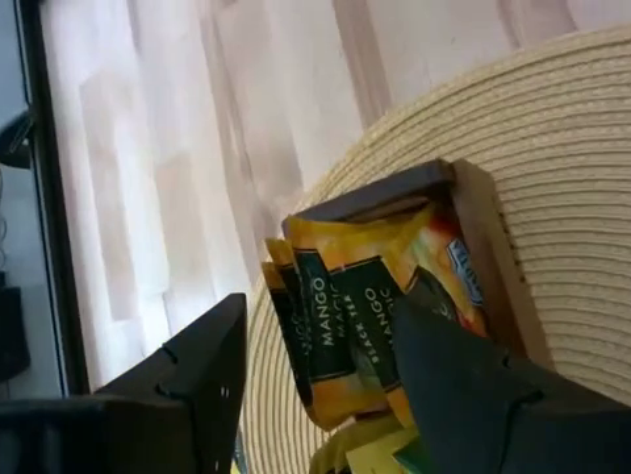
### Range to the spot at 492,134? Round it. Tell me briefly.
About 8 inches from the camera.

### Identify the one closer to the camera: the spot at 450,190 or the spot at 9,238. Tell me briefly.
The nearer one is the spot at 450,190.

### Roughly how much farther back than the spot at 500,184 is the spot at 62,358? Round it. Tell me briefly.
Estimated 7 inches.

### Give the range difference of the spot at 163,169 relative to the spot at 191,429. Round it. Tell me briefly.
The spot at 163,169 sits 10 inches further back.

